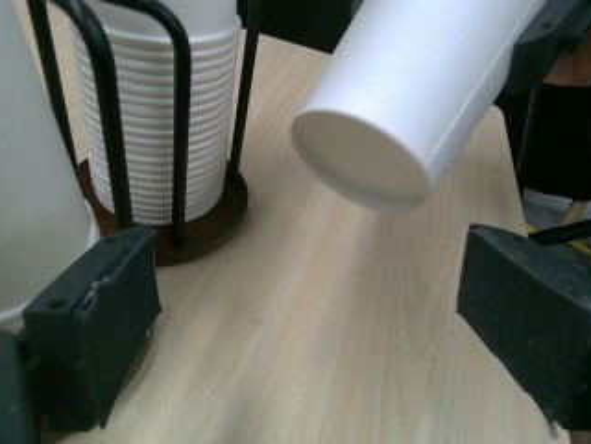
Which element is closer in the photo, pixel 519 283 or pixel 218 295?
pixel 519 283

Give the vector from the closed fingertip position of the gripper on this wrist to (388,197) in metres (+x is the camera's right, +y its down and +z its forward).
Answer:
(0.032, -0.017, 0.036)

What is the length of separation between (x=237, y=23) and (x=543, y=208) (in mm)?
1711

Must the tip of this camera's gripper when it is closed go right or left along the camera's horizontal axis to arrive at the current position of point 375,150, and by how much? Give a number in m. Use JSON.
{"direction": "right", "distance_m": 0.023}

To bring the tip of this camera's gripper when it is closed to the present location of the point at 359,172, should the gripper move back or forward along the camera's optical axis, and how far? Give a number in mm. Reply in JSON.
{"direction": "forward", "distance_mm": 33}

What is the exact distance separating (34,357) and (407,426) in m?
0.160

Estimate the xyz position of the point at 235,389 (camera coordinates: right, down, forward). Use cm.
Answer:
(-2.6, 7.2, 17.0)

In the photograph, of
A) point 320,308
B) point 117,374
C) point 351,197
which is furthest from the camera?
point 320,308

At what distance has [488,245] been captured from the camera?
0.085 m

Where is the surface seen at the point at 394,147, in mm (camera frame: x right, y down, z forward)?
(30, -23, 124)

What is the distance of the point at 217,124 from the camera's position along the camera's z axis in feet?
0.644

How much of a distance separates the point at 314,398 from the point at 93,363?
5.09 inches

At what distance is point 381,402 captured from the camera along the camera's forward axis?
0.594 feet

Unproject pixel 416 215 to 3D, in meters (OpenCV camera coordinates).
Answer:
(0.085, -0.005, 0.290)

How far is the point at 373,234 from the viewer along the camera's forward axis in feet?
0.871

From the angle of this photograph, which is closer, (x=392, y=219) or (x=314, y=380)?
(x=314, y=380)

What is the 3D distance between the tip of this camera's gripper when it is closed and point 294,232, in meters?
0.138

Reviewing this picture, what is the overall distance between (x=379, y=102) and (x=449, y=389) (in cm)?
14.3

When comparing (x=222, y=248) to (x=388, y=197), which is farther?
(x=222, y=248)

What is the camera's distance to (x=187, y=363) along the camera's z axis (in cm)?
17.4

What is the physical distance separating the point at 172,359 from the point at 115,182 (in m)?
0.083

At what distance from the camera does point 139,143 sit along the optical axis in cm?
17.9

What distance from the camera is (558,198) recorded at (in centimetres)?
164.6

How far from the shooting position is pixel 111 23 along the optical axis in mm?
146

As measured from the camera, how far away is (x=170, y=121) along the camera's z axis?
0.174 metres

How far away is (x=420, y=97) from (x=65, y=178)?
0.371 feet

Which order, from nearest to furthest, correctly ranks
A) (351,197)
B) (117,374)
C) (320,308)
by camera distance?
(117,374) → (351,197) → (320,308)
